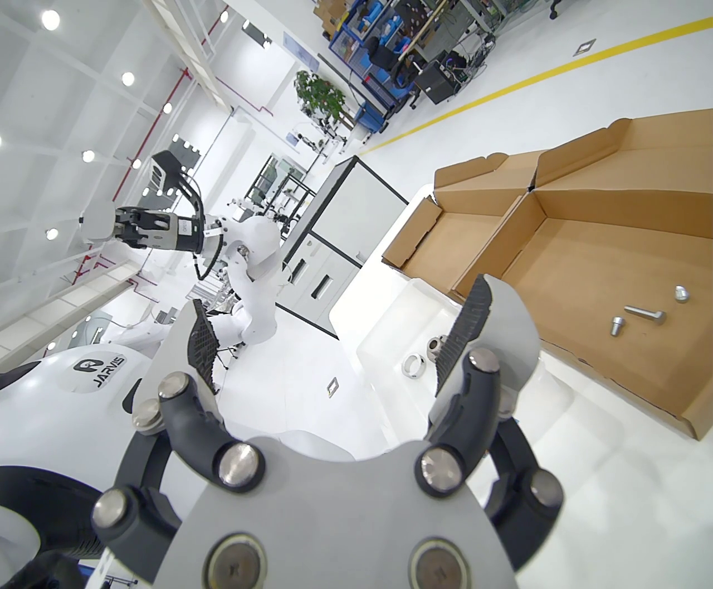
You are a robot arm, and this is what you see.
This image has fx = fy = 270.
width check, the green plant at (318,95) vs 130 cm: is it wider no
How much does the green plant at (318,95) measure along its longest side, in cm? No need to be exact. 99 cm
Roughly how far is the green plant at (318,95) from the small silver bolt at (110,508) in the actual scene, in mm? 6088 mm
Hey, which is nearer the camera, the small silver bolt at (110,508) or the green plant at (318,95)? the small silver bolt
